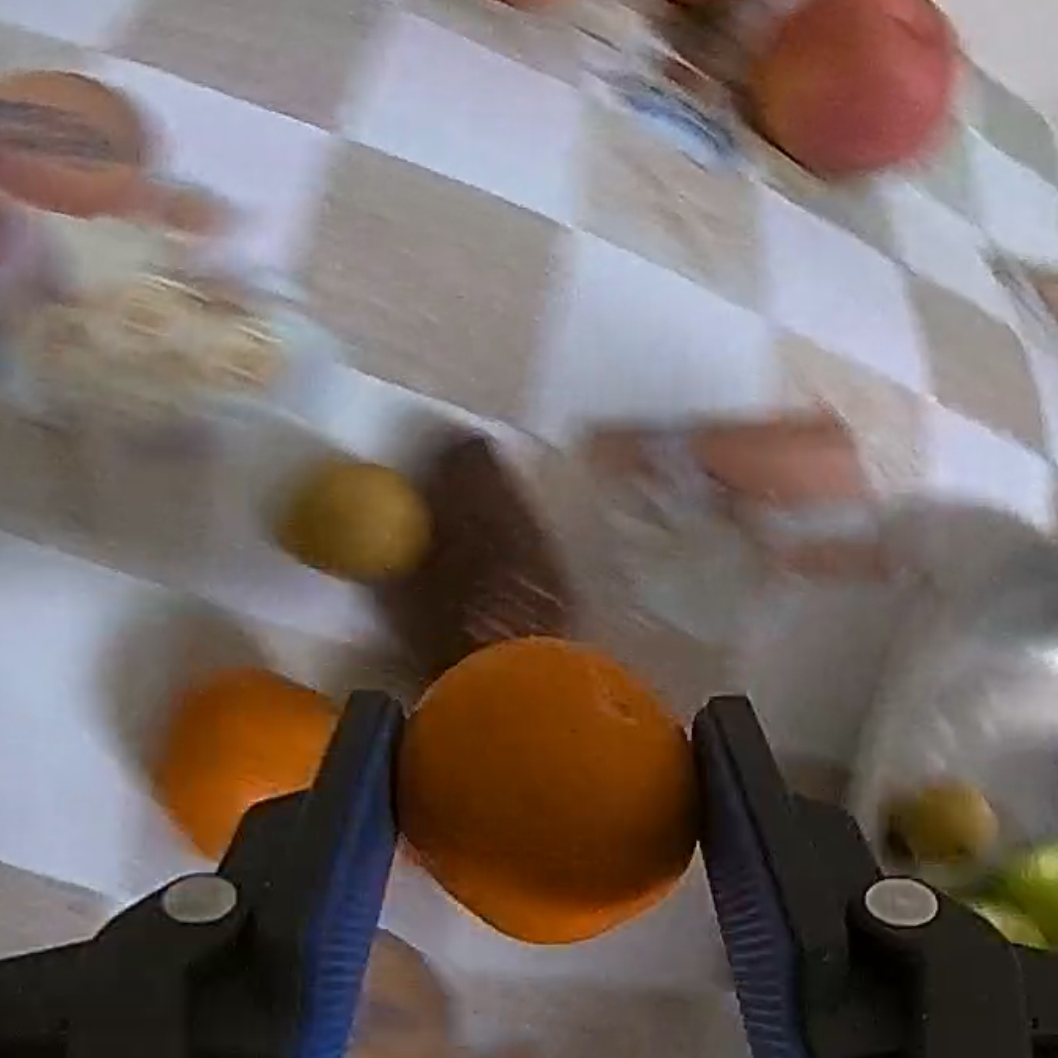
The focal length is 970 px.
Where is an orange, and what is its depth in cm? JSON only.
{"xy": [541, 766], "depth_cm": 10.0}
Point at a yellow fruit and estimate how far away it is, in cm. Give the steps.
Position in the image: (359, 524)
Endpoints: (291, 495), (425, 547)
Size in the image = sqrt((425 - 291)^2 + (547 - 495)^2) = 144 px
Real size: about 2.8 cm
Depth = focal length * real size / size in the image = 970 * 2.8 / 144 = 18.9 cm
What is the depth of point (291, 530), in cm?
18.3
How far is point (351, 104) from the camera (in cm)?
23.8
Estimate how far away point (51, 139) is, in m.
0.199
